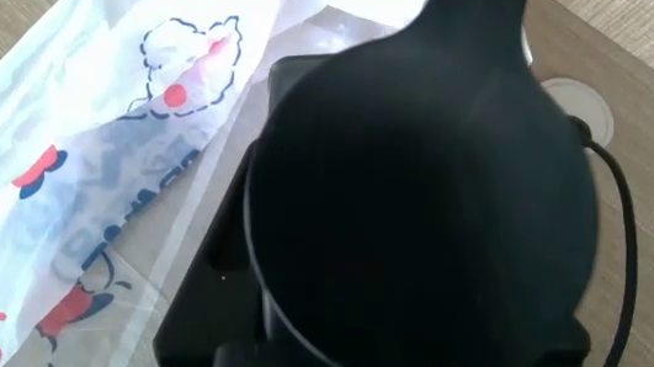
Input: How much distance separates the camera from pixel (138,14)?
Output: Approximately 212 millimeters.
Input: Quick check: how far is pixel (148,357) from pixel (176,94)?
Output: The distance is about 146 millimeters.
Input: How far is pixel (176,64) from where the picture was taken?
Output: That's 228 millimeters.
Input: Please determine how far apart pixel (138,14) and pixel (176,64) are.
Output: Around 33 millimeters, point to point.
